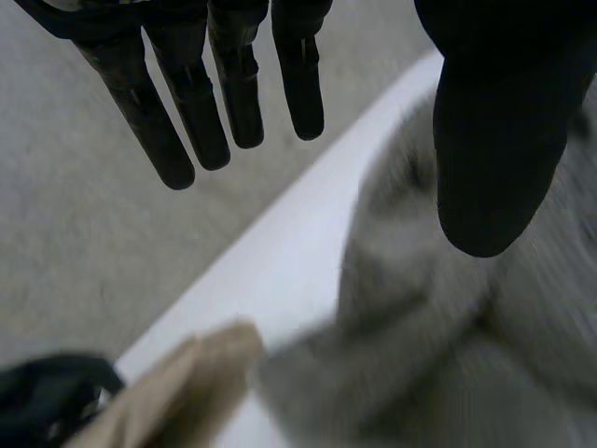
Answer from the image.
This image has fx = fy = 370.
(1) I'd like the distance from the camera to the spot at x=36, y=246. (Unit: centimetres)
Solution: Roughly 52.3 cm.
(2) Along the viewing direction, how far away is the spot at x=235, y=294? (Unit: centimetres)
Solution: The depth is 48.6 cm.
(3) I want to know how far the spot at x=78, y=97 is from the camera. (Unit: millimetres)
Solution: 545 mm.
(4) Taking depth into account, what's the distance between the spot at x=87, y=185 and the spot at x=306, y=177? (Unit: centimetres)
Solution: It comes to 37.2 cm.
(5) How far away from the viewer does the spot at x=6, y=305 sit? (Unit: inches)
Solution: About 20.0 in from the camera.
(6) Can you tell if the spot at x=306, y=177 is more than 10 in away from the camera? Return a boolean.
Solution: True
